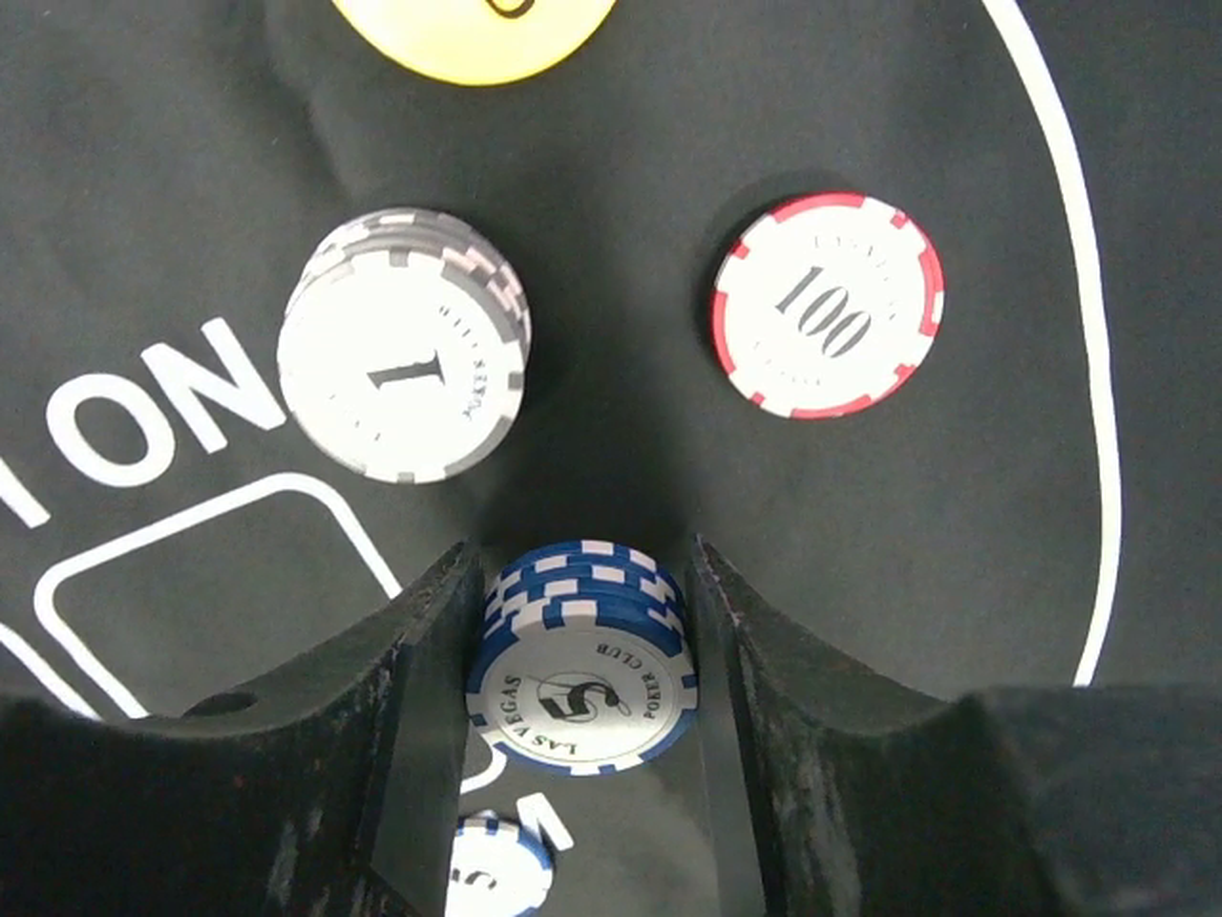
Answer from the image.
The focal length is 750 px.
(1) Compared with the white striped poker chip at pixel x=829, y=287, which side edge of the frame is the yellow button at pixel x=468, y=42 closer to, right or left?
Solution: left
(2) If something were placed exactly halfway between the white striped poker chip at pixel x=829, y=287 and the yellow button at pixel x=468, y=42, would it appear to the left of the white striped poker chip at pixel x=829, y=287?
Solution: yes
